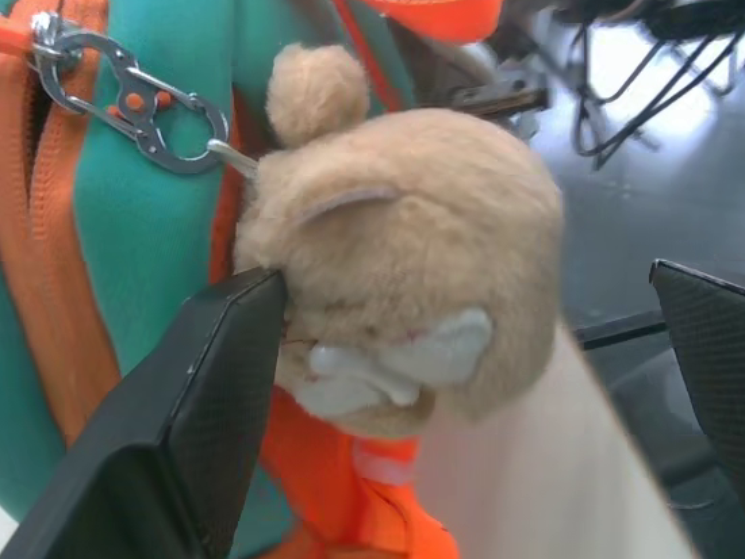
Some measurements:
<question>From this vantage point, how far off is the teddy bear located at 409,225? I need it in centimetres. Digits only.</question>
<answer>9.5</answer>
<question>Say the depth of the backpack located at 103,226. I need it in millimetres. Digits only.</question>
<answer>97</answer>
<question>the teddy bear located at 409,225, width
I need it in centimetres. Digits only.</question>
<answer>6.2</answer>
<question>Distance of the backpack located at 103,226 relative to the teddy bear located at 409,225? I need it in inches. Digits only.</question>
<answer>2.2</answer>
